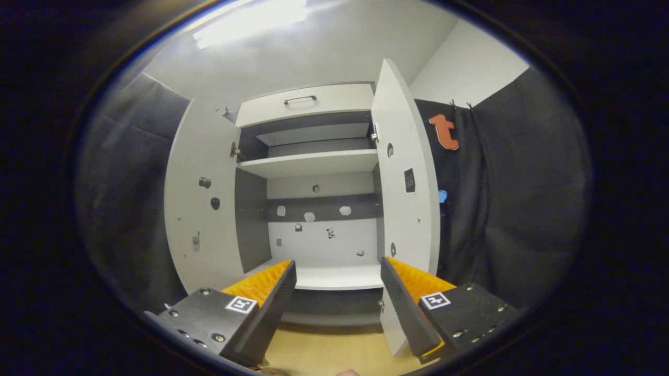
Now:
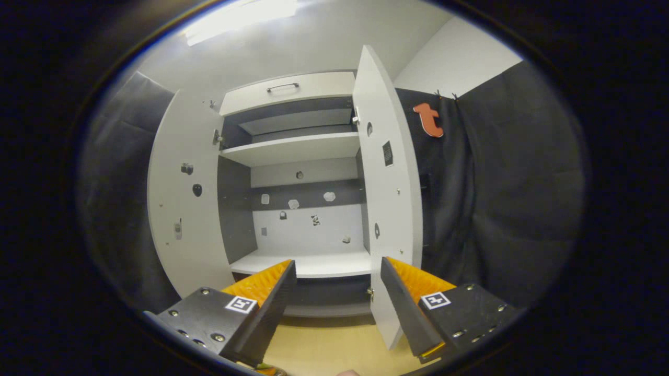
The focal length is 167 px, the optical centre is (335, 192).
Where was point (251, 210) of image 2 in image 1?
[267, 221]
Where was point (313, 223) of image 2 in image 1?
[328, 236]
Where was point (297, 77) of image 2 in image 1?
[314, 88]
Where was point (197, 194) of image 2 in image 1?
[215, 208]
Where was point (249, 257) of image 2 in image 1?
[263, 267]
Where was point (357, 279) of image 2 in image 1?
[370, 291]
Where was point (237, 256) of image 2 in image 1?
[252, 266]
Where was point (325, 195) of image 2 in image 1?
[341, 209]
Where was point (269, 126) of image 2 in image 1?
[287, 138]
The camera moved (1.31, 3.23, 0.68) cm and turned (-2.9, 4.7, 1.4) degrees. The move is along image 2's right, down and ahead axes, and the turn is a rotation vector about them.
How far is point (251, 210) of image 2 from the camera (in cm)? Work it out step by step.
Match in image 1: (267, 221)
Lens distortion: too large to triangulate
Estimated depth ≈ 71.1 cm
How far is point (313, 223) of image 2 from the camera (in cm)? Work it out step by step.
Match in image 1: (328, 236)
Lens distortion: too large to triangulate
Estimated depth ≈ 74.9 cm
